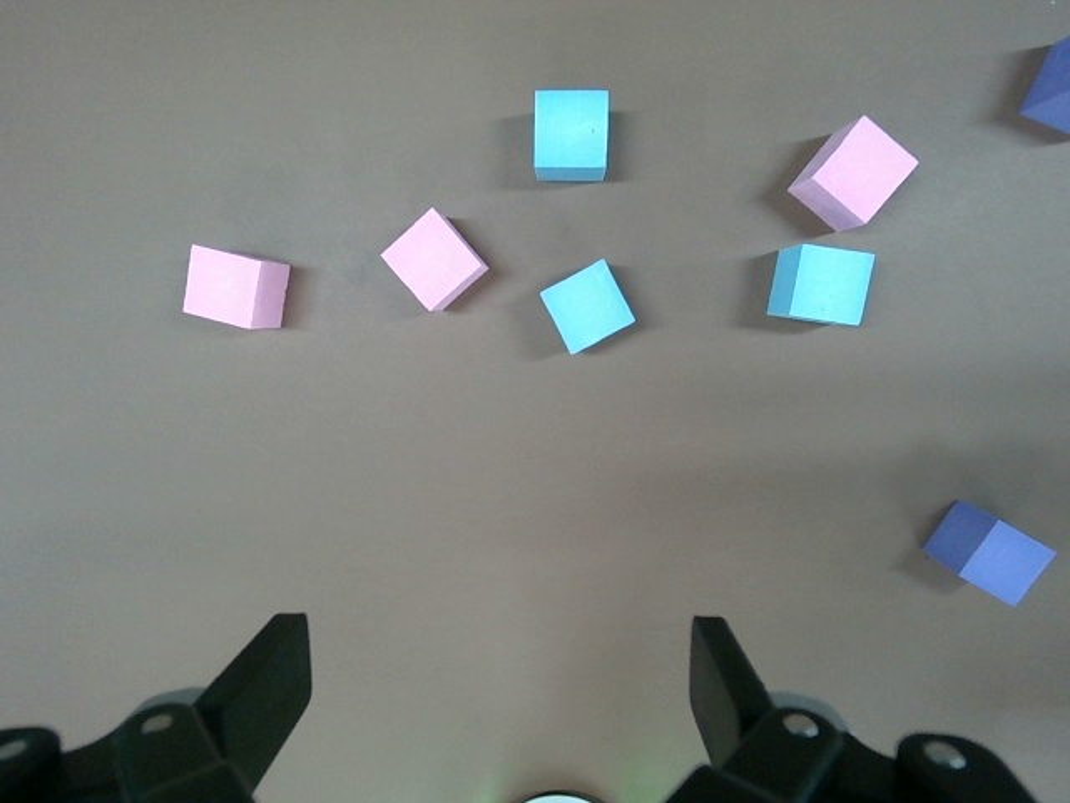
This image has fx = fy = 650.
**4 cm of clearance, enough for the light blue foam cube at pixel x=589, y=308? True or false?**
False.

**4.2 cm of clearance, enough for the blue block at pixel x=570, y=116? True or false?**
False.

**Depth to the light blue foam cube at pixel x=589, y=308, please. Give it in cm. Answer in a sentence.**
From where the picture was taken, the light blue foam cube at pixel x=589, y=308 is about 54.5 cm away.

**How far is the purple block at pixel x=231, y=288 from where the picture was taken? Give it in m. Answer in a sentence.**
The depth of the purple block at pixel x=231, y=288 is 0.557 m.

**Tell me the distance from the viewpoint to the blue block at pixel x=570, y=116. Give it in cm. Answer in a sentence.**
From the viewpoint of this photo, the blue block at pixel x=570, y=116 is 52.3 cm away.

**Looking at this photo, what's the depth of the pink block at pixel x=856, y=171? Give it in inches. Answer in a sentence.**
The estimated depth of the pink block at pixel x=856, y=171 from the camera is 20.5 in.

